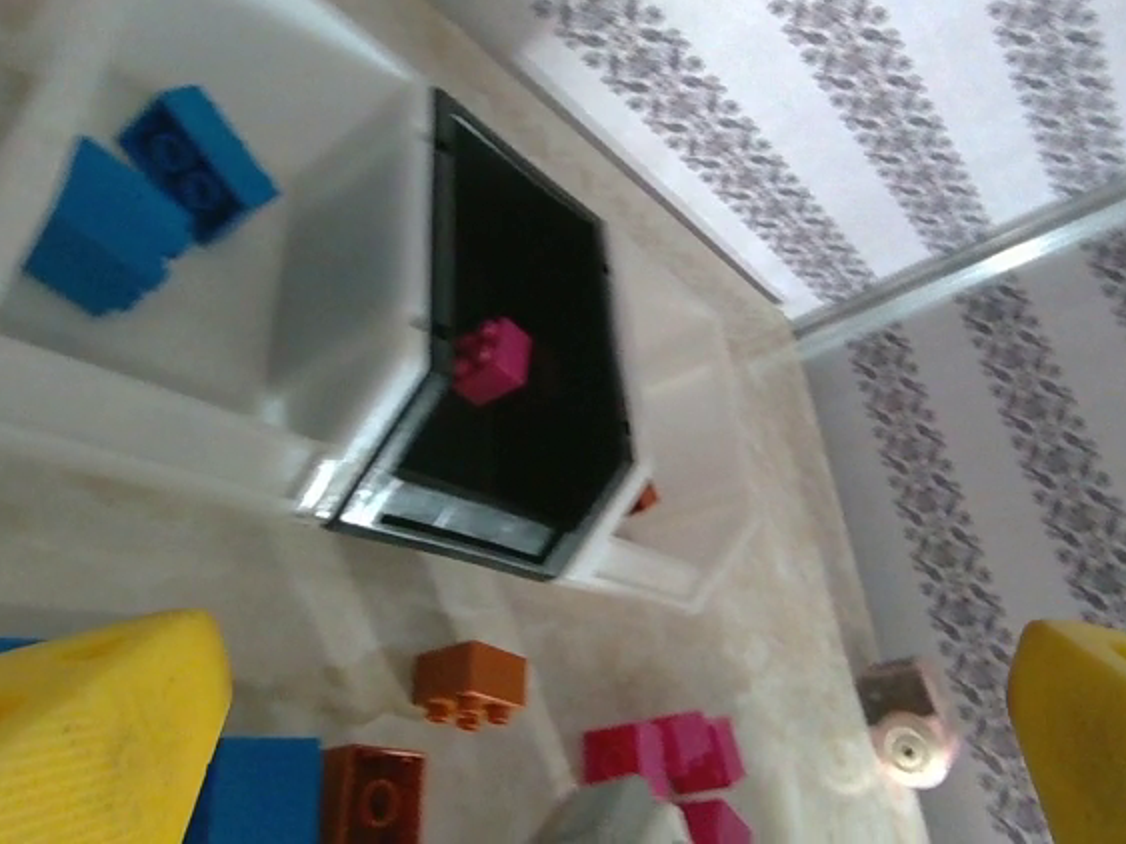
To reach the horizontal middle of the picture, the blue brick at (181, 143) must slide right.
If the blue brick at (181, 143) were picked up and set down at the pink brick at (631, 749), it would have traveled across the image to the right.
Left/right direction to push the orange lego at (471, 683) to the blue brick at (181, 143): left.
the on-screen vertical direction for getting the orange lego at (471, 683) to the blue brick at (181, 143) is up
In this shot, the vertical image direction of the blue brick at (181, 143) with respect to the pink brick at (631, 749) is up.
